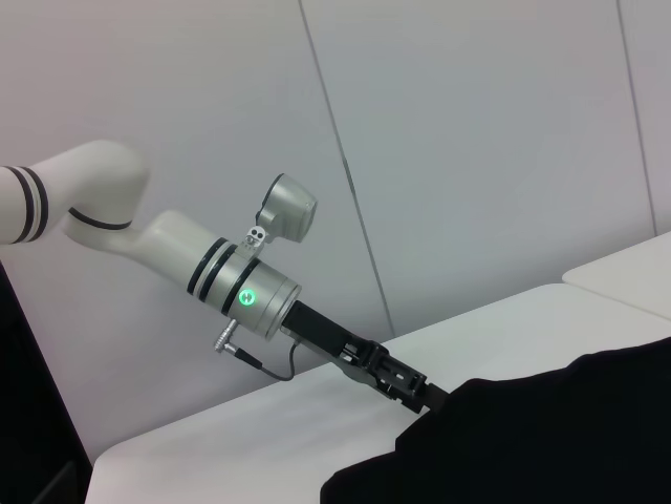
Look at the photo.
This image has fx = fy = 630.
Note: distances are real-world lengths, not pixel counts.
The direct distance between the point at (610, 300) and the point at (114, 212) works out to 0.525 m.
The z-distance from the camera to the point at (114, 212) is 0.511 m.
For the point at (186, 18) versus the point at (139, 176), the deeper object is the point at (186, 18).
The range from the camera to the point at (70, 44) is 0.684 m.
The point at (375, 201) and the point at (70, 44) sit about 0.385 m from each other.
